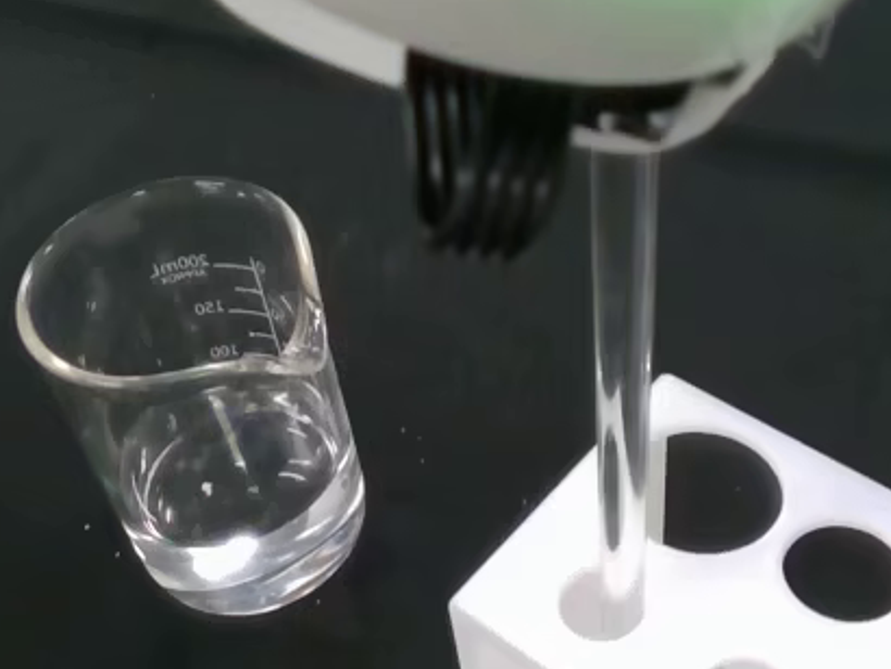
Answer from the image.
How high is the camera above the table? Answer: The camera is 30.4 centimeters above the table.
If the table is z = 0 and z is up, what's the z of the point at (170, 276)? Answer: The point at (170, 276) is 7.1 centimeters above the table.
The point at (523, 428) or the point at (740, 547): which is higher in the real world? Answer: Of the point at (523, 428) and the point at (740, 547), the point at (740, 547) is higher.
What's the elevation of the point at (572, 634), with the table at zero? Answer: Relative to the table, the height of the point at (572, 634) is 8.8 centimeters.
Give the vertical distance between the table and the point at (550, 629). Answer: Relative to the table, the height of the point at (550, 629) is 8.8 centimeters.
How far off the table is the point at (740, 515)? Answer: Measured up from the table, the point at (740, 515) is at 7.9 centimeters.
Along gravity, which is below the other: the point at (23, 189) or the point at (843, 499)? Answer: The one that's lower is the point at (23, 189).
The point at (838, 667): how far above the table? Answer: The point at (838, 667) is 8.8 centimeters above the table.
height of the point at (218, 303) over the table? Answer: Measured up from the table, the point at (218, 303) is at 5.9 centimeters.
